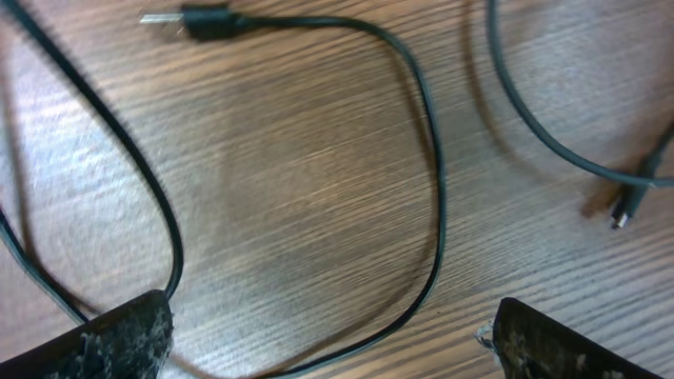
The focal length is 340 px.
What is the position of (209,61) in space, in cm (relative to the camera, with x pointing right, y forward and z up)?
(-4.9, 13.0, 4.9)

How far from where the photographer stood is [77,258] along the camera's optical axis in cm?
13.3

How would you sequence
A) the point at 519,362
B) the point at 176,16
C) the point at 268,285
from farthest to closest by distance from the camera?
1. the point at 268,285
2. the point at 176,16
3. the point at 519,362

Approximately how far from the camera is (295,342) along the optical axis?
0.153m

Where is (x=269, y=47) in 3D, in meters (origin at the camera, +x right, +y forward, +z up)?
(-0.027, 0.133, 0.056)

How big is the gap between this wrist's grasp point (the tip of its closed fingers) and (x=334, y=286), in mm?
58

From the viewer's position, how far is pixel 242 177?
13.9cm

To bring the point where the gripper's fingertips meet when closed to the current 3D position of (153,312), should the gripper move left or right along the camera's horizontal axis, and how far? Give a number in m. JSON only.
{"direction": "left", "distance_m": 0.046}

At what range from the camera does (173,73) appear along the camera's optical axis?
12.9 cm

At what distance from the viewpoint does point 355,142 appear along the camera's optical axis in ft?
0.472

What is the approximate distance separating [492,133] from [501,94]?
17 mm

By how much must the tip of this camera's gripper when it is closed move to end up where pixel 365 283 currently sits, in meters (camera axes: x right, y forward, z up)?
(0.014, 0.059, -0.008)

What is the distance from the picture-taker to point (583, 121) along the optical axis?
160 millimetres

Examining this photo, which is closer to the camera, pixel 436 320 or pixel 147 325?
pixel 147 325

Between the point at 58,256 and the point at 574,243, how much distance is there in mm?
231

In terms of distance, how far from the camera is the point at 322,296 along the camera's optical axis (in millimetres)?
152

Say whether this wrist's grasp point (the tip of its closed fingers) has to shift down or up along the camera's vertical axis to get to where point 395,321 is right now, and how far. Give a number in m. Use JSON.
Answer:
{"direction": "down", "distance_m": 0.028}

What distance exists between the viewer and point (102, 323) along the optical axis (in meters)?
0.071

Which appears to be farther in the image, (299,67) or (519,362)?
(299,67)

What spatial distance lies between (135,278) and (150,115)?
0.215 feet

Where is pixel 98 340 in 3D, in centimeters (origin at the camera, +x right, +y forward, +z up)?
(-4.7, 6.7, -3.0)

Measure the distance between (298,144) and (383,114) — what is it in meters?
0.038

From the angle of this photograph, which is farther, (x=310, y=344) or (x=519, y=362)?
(x=310, y=344)

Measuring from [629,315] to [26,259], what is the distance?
11.21 inches

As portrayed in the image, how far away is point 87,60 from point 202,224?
0.073 metres

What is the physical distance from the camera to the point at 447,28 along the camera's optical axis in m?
0.143

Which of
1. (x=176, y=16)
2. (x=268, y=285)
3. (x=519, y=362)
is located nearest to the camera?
(x=519, y=362)
